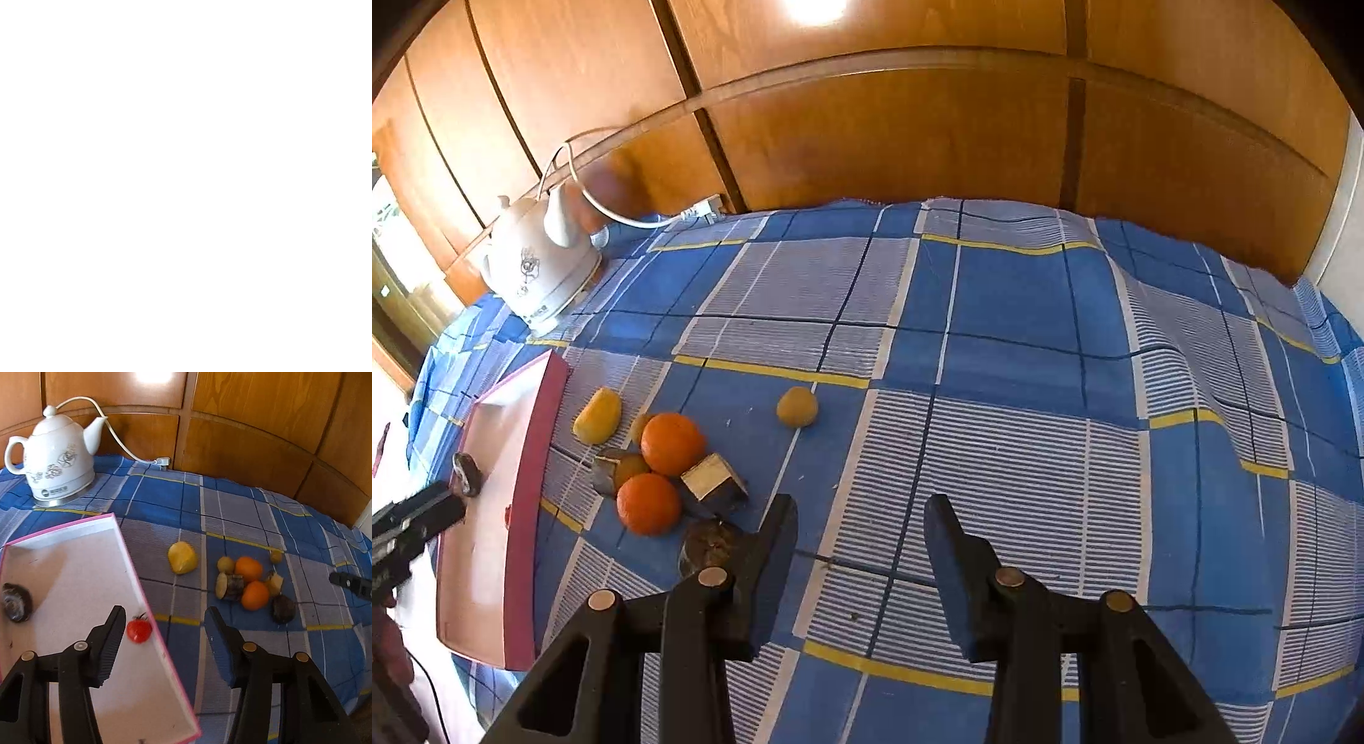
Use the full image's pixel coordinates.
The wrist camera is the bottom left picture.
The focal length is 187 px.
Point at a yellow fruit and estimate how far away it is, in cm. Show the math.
Location: (183, 558)
Edges: (175, 542), (188, 573)
Size in pixels = sqrt((188 - 175)^2 + (573 - 542)^2) = 34 px
Physical size: about 4.7 cm
Depth = focal length * physical size / size in pixels = 187 * 4.7 / 34 = 25.8 cm
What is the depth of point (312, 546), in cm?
33.6
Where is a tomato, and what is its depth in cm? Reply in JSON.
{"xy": [139, 630], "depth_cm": 17.6}
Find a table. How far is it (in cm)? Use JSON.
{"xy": [226, 494], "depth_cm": 39.7}
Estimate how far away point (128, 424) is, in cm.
36.8
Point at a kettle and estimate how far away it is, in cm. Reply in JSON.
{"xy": [56, 461], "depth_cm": 25.5}
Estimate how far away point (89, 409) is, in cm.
32.8
